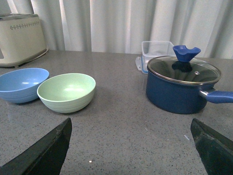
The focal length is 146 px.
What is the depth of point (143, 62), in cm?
56.1
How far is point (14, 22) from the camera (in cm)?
56.1
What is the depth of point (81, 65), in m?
0.624
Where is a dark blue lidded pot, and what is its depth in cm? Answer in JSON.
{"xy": [181, 85], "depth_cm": 30.5}
